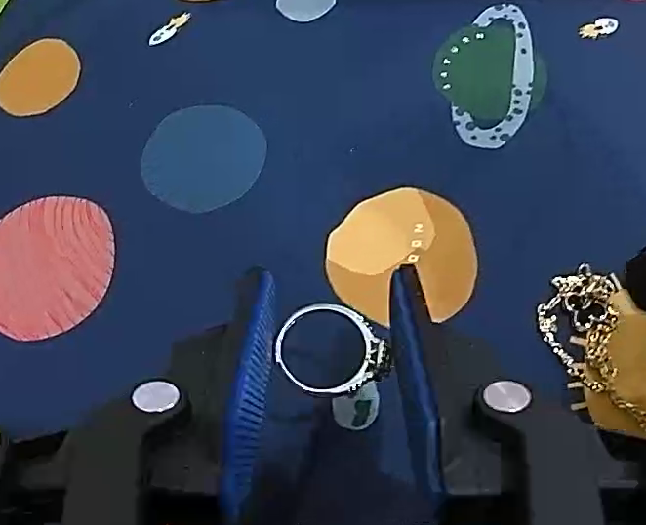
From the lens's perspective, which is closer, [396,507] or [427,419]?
[427,419]

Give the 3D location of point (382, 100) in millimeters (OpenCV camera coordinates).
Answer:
(21, -56, 204)

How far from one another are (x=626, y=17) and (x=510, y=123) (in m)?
0.097

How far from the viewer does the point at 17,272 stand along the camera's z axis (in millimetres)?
167

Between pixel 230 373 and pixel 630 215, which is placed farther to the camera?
pixel 630 215

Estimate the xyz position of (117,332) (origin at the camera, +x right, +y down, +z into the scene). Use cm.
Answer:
(-5.7, 2.1, 16.2)

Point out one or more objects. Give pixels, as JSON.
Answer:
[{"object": "gold necklace", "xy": [588, 333]}, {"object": "silver ring", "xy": [330, 349]}]

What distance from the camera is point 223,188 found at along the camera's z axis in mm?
185

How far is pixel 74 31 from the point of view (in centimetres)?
21.1

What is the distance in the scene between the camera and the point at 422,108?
20.3cm

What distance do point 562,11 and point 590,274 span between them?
12.5 centimetres

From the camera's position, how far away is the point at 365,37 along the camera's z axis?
21.7cm

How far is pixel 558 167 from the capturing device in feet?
0.641

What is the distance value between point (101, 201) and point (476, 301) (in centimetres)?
11.8

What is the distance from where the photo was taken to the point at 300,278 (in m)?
0.173

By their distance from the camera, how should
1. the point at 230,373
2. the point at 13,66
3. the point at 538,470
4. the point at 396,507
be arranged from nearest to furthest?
the point at 538,470 < the point at 230,373 < the point at 396,507 < the point at 13,66

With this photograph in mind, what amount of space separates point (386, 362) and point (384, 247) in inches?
1.40

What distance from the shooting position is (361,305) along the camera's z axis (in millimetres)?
171
